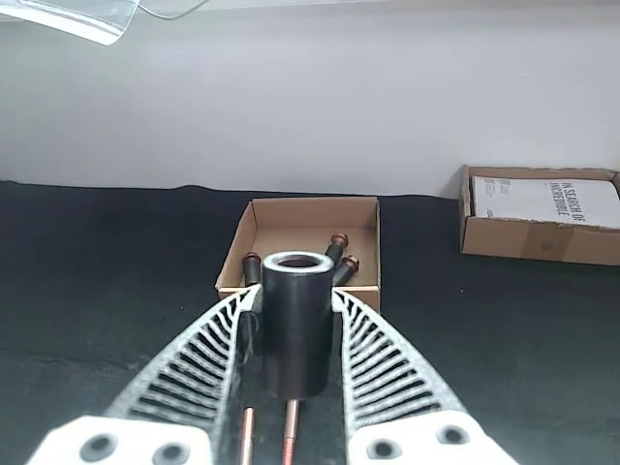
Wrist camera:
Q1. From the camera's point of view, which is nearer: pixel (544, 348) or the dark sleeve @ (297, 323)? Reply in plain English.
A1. Measured from the camera, the closer of pixel (544, 348) and the dark sleeve @ (297, 323) is the dark sleeve @ (297, 323).

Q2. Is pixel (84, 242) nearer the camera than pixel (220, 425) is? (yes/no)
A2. no

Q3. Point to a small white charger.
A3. I don't see the small white charger anywhere in the frame.

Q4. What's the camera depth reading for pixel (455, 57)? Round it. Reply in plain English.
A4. From the viewpoint of this photo, pixel (455, 57) is 48 cm away.

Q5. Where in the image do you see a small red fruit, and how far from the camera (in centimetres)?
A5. I'd need a view that shows the small red fruit, and this one doesn't.

